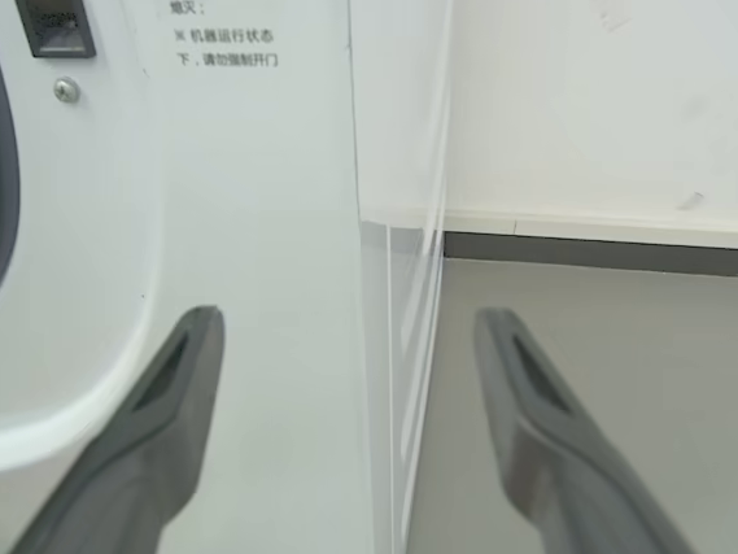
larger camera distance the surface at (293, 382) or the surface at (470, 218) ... the surface at (470, 218)
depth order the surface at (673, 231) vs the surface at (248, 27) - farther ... the surface at (673, 231)
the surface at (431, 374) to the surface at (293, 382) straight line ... 494 mm
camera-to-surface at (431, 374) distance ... 730 mm
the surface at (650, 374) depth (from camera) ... 721 mm
